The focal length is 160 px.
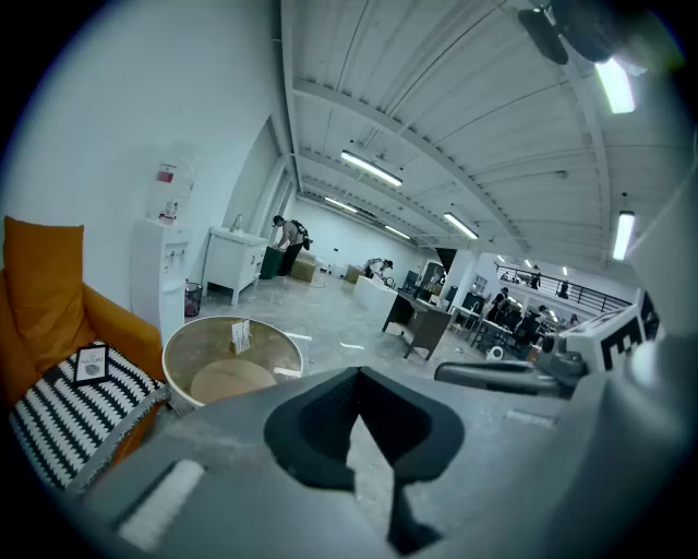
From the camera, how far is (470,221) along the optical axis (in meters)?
3.393

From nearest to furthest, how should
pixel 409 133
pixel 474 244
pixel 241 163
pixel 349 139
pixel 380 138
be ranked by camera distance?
pixel 241 163 < pixel 409 133 < pixel 380 138 < pixel 349 139 < pixel 474 244

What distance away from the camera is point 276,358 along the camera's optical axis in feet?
2.240

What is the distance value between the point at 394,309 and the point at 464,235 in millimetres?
3728

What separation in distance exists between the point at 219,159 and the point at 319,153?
266.2 cm

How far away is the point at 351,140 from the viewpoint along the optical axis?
2.311 meters

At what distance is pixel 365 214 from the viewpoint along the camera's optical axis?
4.915 m

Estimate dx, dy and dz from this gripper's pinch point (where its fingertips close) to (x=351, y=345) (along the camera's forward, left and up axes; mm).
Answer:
(1781, 26, -711)

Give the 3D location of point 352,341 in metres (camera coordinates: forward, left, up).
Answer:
(2.008, 0.005, -0.752)

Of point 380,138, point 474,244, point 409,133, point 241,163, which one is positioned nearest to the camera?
point 241,163

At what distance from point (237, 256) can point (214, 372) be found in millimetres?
1481

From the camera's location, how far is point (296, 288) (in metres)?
3.117

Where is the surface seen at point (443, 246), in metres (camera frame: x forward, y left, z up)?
(4.943, -2.956, 1.170)

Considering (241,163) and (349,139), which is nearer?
(241,163)

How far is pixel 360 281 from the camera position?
172.41 inches

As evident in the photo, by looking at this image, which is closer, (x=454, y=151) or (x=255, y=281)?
(x=454, y=151)

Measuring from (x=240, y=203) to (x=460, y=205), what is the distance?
4.221m

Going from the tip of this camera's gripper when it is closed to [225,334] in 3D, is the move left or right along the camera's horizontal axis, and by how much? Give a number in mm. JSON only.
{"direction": "left", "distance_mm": 692}

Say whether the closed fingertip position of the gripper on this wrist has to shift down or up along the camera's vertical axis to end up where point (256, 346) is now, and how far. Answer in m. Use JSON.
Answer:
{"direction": "down", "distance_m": 0.260}

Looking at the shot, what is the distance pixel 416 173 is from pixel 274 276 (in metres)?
3.494

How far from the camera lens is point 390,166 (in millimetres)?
2722

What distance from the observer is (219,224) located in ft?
5.135

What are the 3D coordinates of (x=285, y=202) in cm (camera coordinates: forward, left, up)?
(442.1, 202.7, 236.8)

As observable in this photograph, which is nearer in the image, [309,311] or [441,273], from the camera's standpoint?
[309,311]

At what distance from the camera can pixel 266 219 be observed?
12.571 ft

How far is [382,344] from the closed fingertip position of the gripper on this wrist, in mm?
2271

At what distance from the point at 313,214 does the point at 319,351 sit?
4.434m
